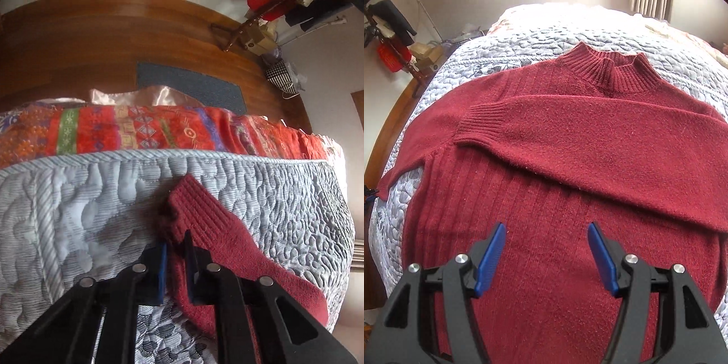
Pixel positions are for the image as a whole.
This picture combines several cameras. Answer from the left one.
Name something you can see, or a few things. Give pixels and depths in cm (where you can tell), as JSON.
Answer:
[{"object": "red patterned blanket", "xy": [147, 131]}, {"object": "dark mat", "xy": [189, 81], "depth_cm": 91.0}]

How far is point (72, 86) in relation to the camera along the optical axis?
2.078 ft

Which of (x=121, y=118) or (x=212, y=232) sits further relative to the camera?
(x=121, y=118)

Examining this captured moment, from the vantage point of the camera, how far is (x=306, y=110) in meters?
1.429

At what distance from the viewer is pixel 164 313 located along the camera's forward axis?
0.394 feet

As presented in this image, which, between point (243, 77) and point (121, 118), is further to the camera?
point (243, 77)

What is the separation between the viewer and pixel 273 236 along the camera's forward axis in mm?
204

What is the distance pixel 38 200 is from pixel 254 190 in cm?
21.5

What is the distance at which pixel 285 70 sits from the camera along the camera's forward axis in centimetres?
119.9

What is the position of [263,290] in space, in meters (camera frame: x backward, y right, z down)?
(-0.058, 0.037, 0.047)

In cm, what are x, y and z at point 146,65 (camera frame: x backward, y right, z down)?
(-79.4, -19.2, -66.4)

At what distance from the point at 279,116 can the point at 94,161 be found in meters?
1.685

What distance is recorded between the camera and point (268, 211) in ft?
0.665

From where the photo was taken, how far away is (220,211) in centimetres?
14.1

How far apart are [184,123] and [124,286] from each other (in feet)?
0.585

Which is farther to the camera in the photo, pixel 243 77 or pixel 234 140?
pixel 243 77

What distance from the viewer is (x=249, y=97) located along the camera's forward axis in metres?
1.166

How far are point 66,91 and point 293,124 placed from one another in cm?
190.0
